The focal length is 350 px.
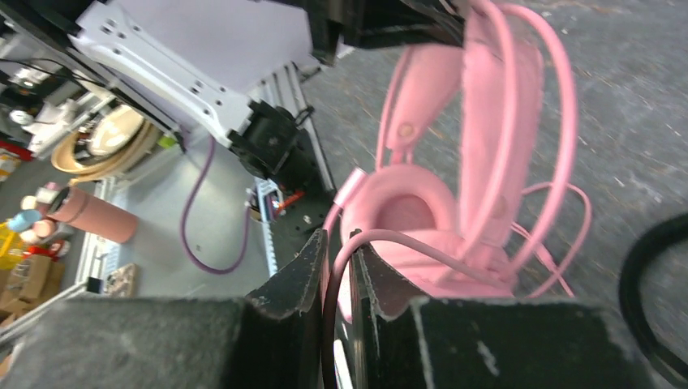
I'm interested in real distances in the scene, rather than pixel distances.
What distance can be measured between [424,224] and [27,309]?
263.4 centimetres

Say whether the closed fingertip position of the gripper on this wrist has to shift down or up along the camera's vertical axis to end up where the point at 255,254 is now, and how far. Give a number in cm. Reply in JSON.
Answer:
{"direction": "down", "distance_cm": 7.1}

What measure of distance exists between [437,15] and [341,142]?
37.4 centimetres

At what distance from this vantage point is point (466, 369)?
1.18 inches

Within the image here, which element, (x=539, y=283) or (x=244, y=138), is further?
(x=244, y=138)

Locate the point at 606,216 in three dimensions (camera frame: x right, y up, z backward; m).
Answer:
(0.263, -0.021, -0.346)

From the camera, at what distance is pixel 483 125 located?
166 millimetres

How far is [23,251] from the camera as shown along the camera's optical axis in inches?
88.59

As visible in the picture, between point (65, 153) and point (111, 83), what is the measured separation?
278mm

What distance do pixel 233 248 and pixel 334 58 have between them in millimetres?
411

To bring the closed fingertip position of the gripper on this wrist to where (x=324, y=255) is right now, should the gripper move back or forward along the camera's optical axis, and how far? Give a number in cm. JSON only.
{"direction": "back", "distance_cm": 2.9}

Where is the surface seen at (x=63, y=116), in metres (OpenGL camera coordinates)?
(-0.879, 0.251, -1.095)

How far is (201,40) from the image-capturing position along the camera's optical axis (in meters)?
0.66

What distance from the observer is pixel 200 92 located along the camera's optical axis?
41.6 centimetres

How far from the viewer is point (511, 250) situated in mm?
369

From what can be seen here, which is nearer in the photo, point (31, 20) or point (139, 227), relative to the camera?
point (31, 20)

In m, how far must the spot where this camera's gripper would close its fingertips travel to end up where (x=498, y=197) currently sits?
0.08

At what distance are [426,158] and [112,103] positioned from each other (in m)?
0.80

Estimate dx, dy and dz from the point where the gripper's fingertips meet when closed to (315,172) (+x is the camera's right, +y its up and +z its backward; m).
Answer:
(-0.040, 0.053, -0.391)

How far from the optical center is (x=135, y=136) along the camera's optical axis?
762 millimetres

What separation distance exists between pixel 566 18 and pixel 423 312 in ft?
1.94

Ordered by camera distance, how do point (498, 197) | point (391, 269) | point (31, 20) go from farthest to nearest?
point (31, 20) > point (498, 197) > point (391, 269)

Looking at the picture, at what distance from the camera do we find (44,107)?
43.67 inches

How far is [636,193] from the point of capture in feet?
1.13

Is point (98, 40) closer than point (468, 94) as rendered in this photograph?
No

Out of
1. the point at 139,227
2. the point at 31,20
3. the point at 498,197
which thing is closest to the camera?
the point at 498,197

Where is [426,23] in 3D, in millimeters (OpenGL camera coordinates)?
(50, 103, -208)
